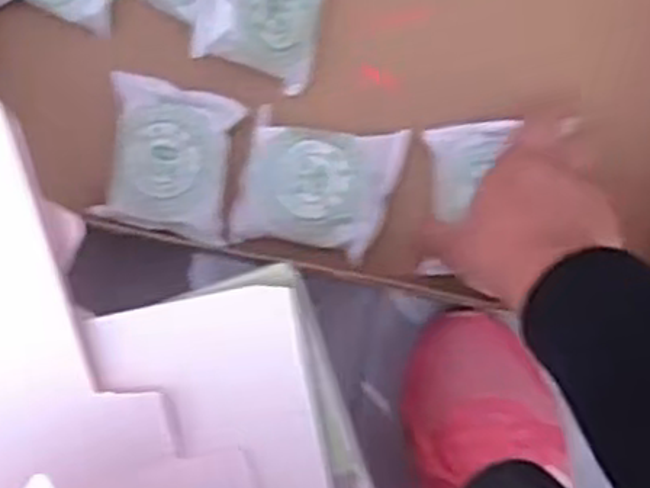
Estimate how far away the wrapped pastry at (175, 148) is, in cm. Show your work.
Edges: (174, 85), (149, 229)
Physical size ~ 8.9 cm
Size in pixels = sqrt((174 - 149)**2 + (229 - 85)**2) = 146 px
Focal length ~ 990 px
Distance = focal length * physical size / size in pixels = 990 * 8.9 / 146 = 60.3 cm
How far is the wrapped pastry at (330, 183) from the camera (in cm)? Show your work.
Edges: (241, 172), (390, 198)
Physical size ~ 9.1 cm
Size in pixels = sqrt((390 - 241)**2 + (198 - 172)**2) = 151 px
Distance = focal length * physical size / size in pixels = 990 * 9.1 / 151 = 59.7 cm
